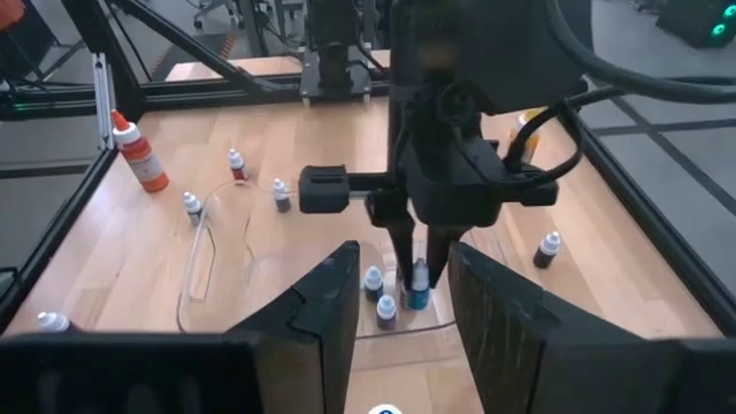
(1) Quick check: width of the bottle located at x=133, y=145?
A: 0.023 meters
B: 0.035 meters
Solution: B: 0.035 meters
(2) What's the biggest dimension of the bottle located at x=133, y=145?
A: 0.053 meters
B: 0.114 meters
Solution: B: 0.114 meters
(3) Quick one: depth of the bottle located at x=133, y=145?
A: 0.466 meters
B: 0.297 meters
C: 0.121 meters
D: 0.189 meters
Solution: A: 0.466 meters
